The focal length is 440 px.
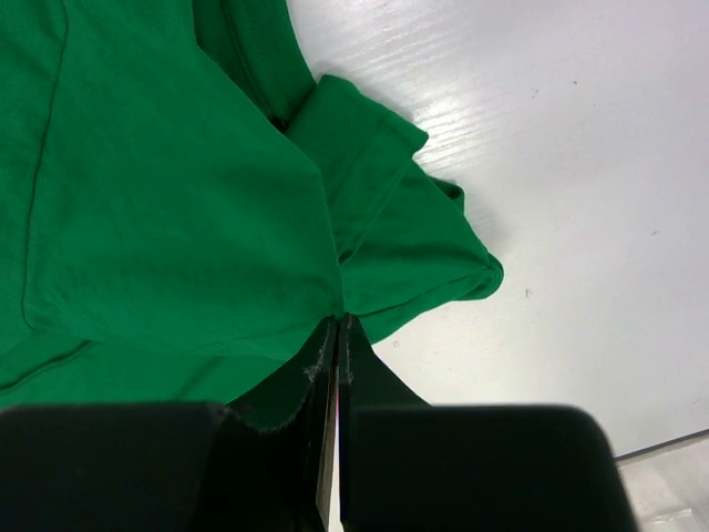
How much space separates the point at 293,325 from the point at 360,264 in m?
0.047

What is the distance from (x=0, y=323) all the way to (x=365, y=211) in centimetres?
19.9

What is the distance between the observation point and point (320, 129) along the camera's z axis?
19.6 cm

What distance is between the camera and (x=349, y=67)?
195mm

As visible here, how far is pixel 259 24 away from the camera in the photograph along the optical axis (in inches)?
6.94

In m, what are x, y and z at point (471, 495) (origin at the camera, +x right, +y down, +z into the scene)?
(0.008, 0.016, 0.030)

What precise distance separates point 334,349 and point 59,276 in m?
0.175

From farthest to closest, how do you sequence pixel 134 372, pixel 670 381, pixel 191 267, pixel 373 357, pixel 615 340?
pixel 670 381 > pixel 615 340 > pixel 134 372 > pixel 191 267 > pixel 373 357

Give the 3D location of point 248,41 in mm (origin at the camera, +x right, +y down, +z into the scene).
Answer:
(-44, -94, 179)

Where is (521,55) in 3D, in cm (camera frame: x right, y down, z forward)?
(7.7, -10.0, 20.4)

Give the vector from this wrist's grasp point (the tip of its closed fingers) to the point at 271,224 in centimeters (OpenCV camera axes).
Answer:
(-3.4, -4.0, 5.4)

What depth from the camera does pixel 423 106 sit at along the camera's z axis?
0.209 meters

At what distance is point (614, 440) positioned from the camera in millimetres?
398

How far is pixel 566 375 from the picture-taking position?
0.337 m

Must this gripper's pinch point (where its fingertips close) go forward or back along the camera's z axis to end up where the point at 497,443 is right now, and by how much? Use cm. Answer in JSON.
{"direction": "back", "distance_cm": 11.7}

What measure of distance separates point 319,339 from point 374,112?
117 mm

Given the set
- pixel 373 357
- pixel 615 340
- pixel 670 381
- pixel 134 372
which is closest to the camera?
pixel 373 357

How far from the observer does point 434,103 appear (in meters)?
0.209

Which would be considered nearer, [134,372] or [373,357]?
[373,357]

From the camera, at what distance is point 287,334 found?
0.755ft

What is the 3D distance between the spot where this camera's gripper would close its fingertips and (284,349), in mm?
99

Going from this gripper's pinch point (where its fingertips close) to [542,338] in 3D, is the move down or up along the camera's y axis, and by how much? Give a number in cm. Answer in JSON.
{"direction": "down", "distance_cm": 3.0}

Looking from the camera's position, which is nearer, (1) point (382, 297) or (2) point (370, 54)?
(2) point (370, 54)

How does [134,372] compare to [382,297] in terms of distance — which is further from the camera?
[134,372]

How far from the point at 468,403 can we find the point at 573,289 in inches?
4.94

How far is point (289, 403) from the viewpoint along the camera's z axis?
0.258 ft

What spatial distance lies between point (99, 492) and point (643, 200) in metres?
0.302
